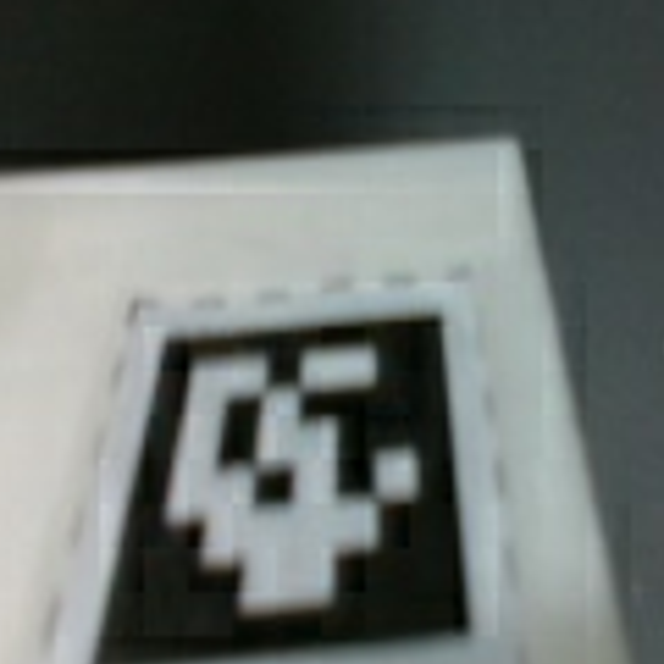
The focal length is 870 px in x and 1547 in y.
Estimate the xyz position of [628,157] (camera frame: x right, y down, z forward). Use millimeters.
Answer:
(45, -15, 128)

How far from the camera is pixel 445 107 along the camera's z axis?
0.125 meters

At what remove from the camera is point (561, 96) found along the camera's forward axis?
12.5 cm

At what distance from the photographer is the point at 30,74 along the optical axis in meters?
0.123

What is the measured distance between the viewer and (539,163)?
0.420 ft

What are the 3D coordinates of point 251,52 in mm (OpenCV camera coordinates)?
(-11, -22, 122)

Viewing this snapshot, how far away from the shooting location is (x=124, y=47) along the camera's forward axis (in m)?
0.122

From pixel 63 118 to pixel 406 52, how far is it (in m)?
0.048

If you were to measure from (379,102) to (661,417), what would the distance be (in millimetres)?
57

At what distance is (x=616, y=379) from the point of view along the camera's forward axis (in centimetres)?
13.8

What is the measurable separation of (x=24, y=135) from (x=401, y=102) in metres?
0.052

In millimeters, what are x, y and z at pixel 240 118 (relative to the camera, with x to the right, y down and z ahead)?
(-13, -17, 125)

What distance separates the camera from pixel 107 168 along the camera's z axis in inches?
4.99

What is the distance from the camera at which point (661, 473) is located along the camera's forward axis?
0.472 ft

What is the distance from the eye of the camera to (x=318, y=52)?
0.402ft
